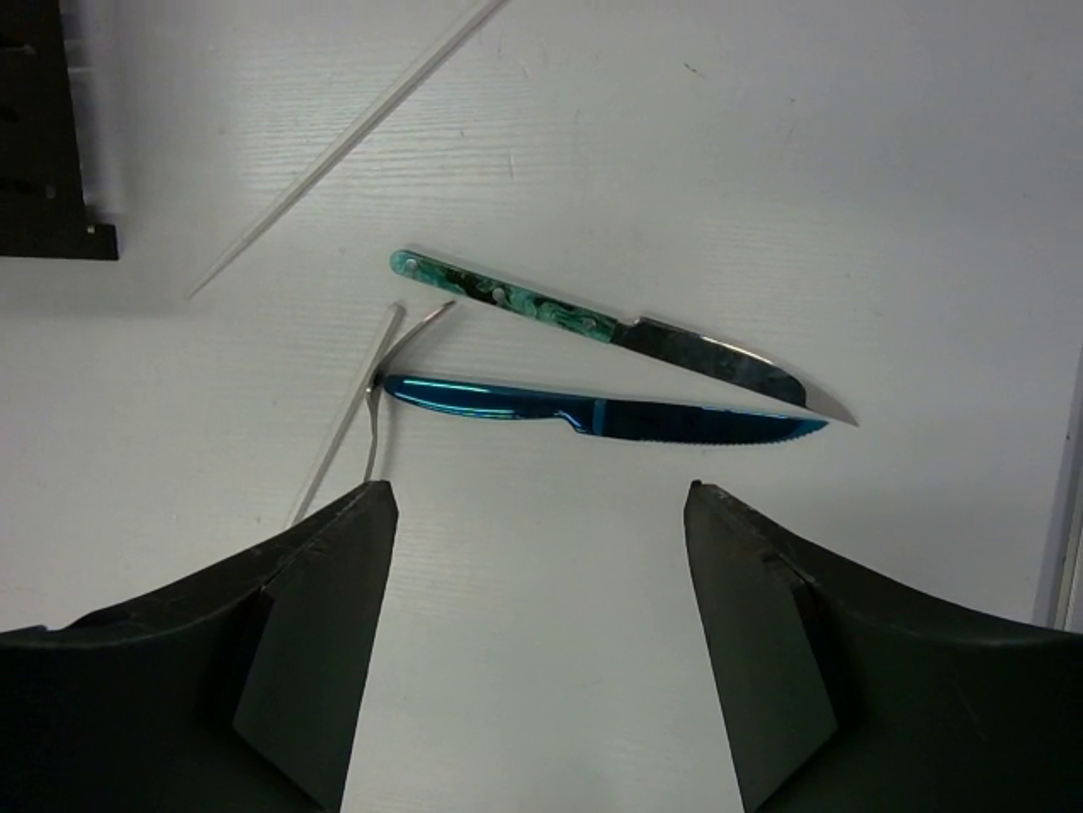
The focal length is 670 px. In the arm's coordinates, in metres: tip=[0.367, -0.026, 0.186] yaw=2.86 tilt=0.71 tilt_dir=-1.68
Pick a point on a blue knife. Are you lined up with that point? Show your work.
Blue knife: pixel (593, 415)
Going straight down, the gripper lands at: (597, 387)
Error right in the image ~ -0.002 m
Error up in the image ~ -0.013 m
Image right, in the arm's axes = (cos(yaw), sin(yaw)) = (cos(2.86), sin(2.86)) = (-0.961, 0.278)
Image up, in the arm's axes = (-sin(yaw), cos(yaw)) = (-0.278, -0.961)
Move = error right * image right + error up * image up = -0.002 * (-0.961, 0.278) + (-0.013) * (-0.278, -0.961) = (0.006, 0.012) m
Target = tip + move = (0.367, -0.026) + (0.006, 0.012) = (0.373, -0.014) m
Length of the move = sqrt(0.006**2 + 0.012**2) = 0.013 m
Lined up (within 0.02 m)? 0.013 < 0.02, so yes
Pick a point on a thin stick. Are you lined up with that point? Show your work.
Thin stick: pixel (337, 434)
Going straight down, the gripper lands at: (597, 387)
Error right in the image ~ -0.137 m
Error up in the image ~ -0.026 m
Image right, in the arm's axes = (cos(yaw), sin(yaw)) = (cos(2.86), sin(2.86)) = (-0.961, 0.278)
Image up, in the arm's axes = (-sin(yaw), cos(yaw)) = (-0.278, -0.961)
Move = error right * image right + error up * image up = -0.137 * (-0.961, 0.278) + (-0.026) * (-0.278, -0.961) = (0.139, -0.013) m
Target = tip + move = (0.367, -0.026) + (0.139, -0.013) = (0.506, -0.039) m
Length of the move = sqrt(0.139**2 + (-0.013)**2) = 0.140 m
Lined up (within 0.02 m)? 0.140 >= 0.02, so no
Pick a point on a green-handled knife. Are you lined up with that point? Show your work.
Green-handled knife: pixel (544, 305)
Going straight down, the gripper lands at: (597, 387)
Error right in the image ~ -0.025 m
Error up in the image ~ 0.041 m
Image right, in the arm's axes = (cos(yaw), sin(yaw)) = (cos(2.86), sin(2.86)) = (-0.961, 0.278)
Image up, in the arm's axes = (-sin(yaw), cos(yaw)) = (-0.278, -0.961)
Move = error right * image right + error up * image up = -0.025 * (-0.961, 0.278) + 0.041 * (-0.278, -0.961) = (0.013, -0.046) m
Target = tip + move = (0.367, -0.026) + (0.013, -0.046) = (0.380, -0.072) m
Length of the move = sqrt(0.013**2 + (-0.046)**2) = 0.048 m
Lined up (within 0.02 m)? 0.048 >= 0.02, so no
